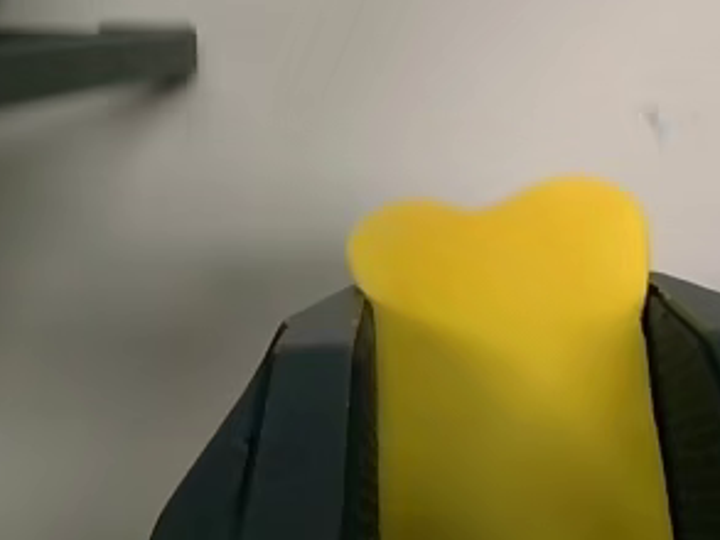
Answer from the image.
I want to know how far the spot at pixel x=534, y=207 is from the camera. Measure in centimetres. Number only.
9.8
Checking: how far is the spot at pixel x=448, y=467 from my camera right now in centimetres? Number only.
9.1
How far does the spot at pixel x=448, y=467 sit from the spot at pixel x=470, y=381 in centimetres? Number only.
0.8
